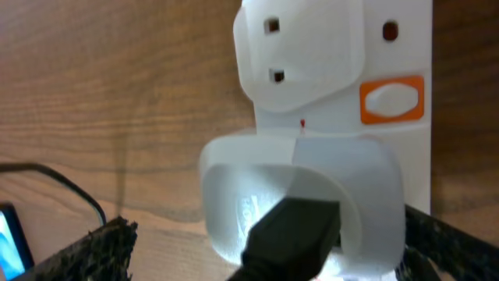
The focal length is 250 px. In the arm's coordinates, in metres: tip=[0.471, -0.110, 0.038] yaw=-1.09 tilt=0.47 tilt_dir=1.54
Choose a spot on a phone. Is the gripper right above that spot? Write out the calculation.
Phone: at (16, 258)
Spot straight below the gripper: (246, 232)
Offset right in the picture ≈ -0.324 m
Offset up in the picture ≈ -0.150 m
Picture right, in the arm's axes = (cos(yaw), sin(yaw)) = (cos(-1.09), sin(-1.09)) = (0.462, -0.887)
Picture up, in the arm's axes = (-sin(yaw), cos(yaw)) = (0.887, 0.462)
Move = offset right × picture right + offset up × picture up = -0.324 × (0.462, -0.887) + (-0.150) × (0.887, 0.462) = (-0.283, 0.218) m
New position = tip + move = (0.471, -0.110) + (-0.283, 0.218) = (0.188, 0.108) m
Distance to move = √((-0.283)² + 0.218²) = 0.357 m
Lined up (within 0.02 m)? 0.357 ≥ 0.02, so no
